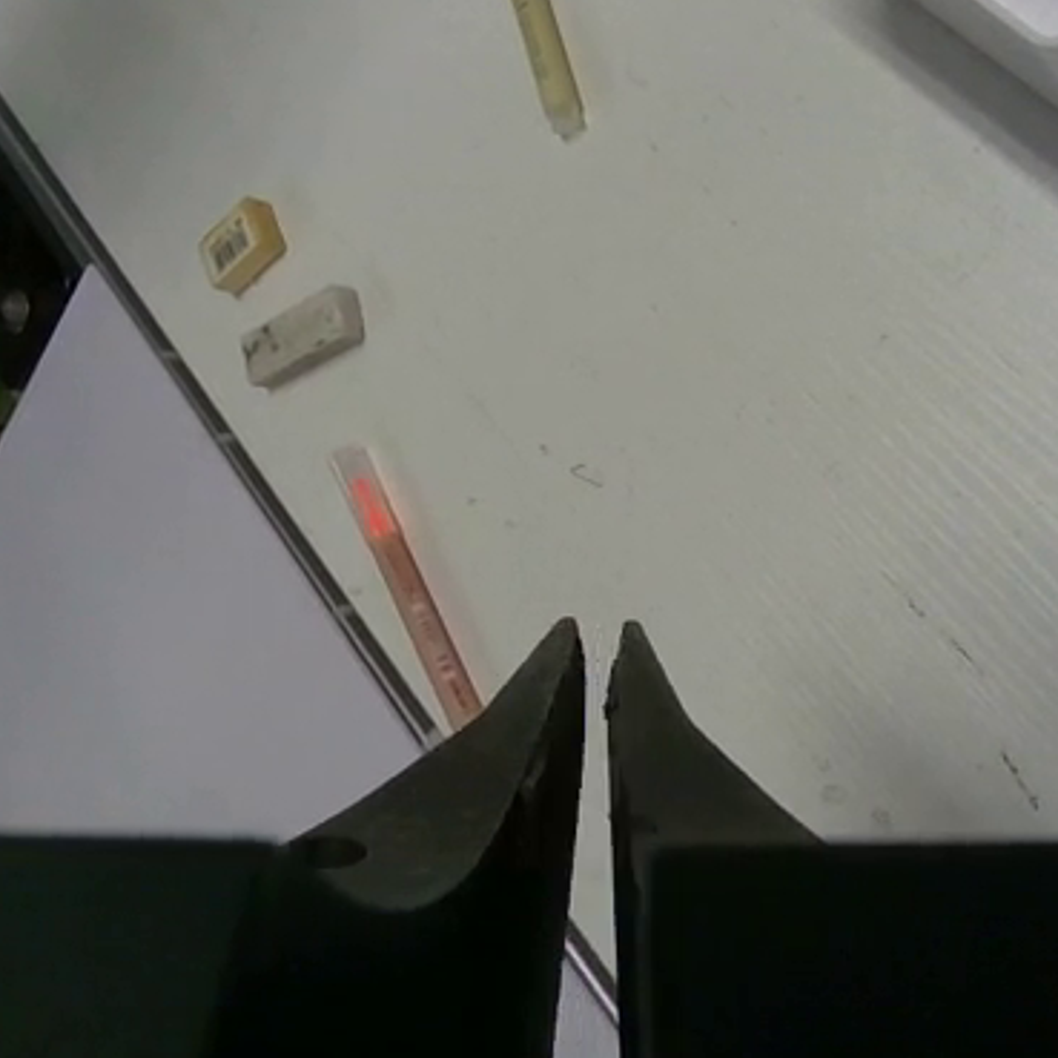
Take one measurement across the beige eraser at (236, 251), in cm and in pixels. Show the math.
Actual size ≈ 3.6 cm
Edge pixels: (210, 278), (273, 215)
Size in the image = √((273 - 210)² + (278 - 215)²) = 89 px
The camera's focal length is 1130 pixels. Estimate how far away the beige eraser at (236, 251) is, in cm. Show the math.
Distance = focal length × actual size / size in the image = 1130 × 3.6 / 89 = 45.7 cm
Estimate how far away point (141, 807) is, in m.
0.480
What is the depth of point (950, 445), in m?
0.300
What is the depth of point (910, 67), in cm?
30.6
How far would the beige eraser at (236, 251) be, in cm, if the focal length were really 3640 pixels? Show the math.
Distance = focal length × actual size / size in the image = 3640 × 3.6 / 89 = 147.2 cm
